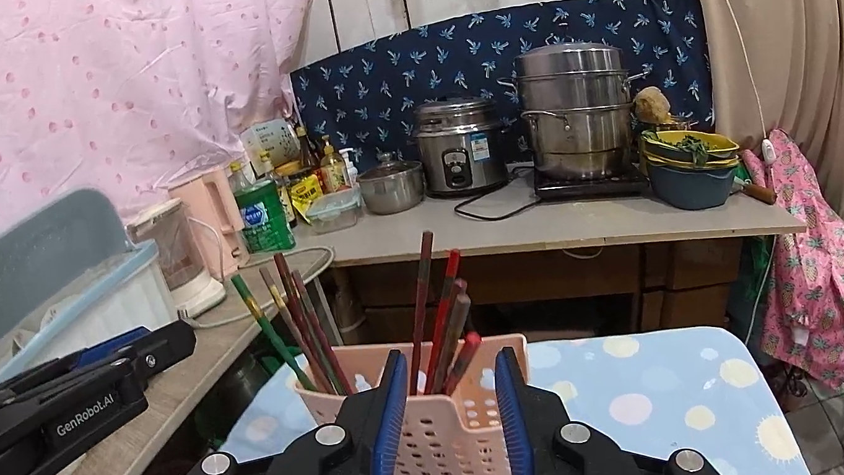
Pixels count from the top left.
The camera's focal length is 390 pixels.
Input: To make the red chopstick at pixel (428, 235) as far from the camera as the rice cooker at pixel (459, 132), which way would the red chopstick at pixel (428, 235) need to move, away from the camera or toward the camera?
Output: away from the camera
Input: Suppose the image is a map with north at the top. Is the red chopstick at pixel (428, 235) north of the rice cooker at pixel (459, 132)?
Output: no
